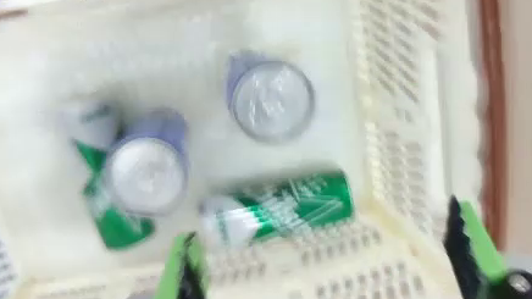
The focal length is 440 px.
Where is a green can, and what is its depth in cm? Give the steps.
Location: (265, 210)
Endpoints: (200, 225), (350, 193)
Apparent span = sqrt((350 - 200)**2 + (225 - 193)**2) = 153 px
Actual span ~ 13.3 cm
Distance = focal length * actual span / apparent span = 440 * 13.3 / 153 = 38.2 cm
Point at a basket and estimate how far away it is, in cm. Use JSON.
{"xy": [381, 9], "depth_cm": 32.8}
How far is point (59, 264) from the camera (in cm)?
37.2
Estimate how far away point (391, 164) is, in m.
0.373
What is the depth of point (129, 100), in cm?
36.5
